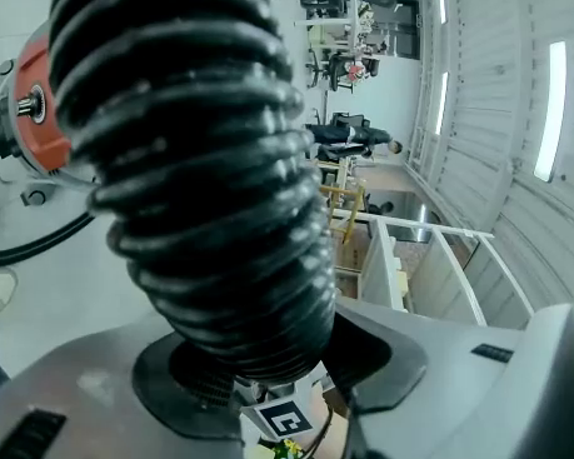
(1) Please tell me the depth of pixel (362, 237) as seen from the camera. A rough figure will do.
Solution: 218 cm
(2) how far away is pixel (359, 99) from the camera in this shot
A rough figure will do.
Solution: 423 cm
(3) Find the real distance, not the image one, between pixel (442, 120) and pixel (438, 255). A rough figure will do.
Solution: 338 cm
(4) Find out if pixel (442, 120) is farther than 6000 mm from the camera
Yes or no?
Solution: No
